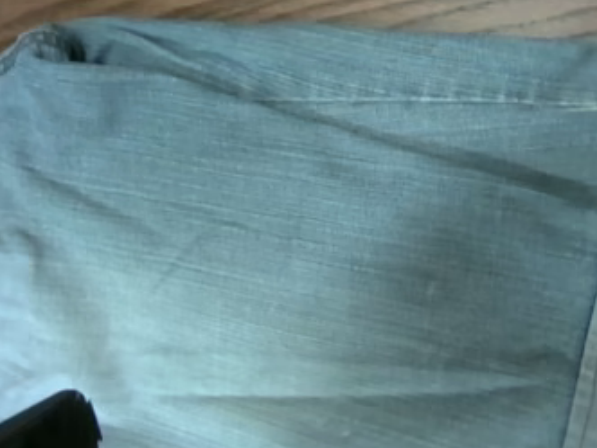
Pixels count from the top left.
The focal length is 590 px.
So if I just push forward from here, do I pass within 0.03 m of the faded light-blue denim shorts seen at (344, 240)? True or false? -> false
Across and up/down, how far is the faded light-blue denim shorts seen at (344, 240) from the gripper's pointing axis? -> 0.012 m to the left, 0.051 m down
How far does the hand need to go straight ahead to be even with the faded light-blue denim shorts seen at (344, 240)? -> approximately 0.163 m
